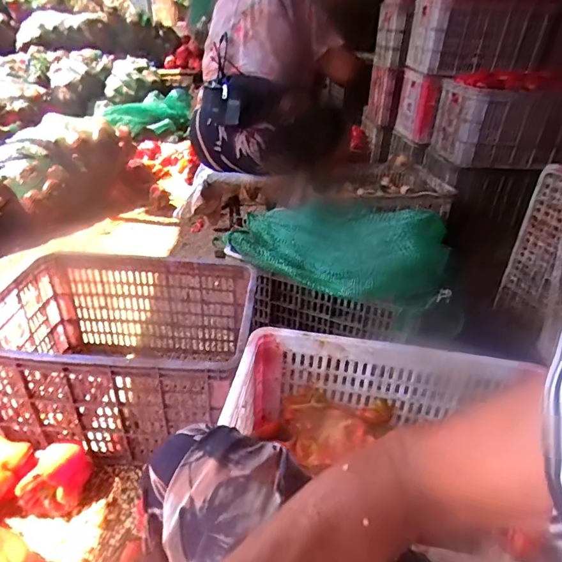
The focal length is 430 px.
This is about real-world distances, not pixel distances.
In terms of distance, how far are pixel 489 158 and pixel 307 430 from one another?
1.508 meters

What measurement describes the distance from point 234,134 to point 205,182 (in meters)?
0.188

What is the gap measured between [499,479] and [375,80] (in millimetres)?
2493

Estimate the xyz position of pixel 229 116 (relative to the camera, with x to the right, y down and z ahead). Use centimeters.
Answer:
(-16.4, -52.4, 138.2)

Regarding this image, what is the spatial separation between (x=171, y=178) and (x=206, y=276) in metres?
1.541

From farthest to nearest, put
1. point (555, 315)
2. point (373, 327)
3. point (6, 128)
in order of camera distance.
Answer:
point (6, 128) > point (373, 327) > point (555, 315)

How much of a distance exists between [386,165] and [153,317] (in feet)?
3.700

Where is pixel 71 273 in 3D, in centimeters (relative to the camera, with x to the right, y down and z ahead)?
(-51.8, -1.8, 107.0)

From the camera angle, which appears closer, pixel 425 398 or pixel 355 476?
pixel 355 476

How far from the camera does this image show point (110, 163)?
1988mm

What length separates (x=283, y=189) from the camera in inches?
64.20

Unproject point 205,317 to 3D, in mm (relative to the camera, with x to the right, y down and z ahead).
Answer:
(-191, 92, 1104)

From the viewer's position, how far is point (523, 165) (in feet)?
6.149

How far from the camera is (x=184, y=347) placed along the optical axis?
116.2cm

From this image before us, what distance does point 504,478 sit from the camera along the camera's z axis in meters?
0.267

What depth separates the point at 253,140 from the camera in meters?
1.417

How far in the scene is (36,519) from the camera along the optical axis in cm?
78.1

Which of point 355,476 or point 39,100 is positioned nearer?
point 355,476

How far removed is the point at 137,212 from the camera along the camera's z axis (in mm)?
1999

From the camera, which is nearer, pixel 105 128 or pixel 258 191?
pixel 258 191

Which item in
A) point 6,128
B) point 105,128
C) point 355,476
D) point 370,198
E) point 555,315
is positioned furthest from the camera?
point 6,128

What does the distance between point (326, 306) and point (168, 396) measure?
0.443 meters

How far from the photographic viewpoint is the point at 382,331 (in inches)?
40.18
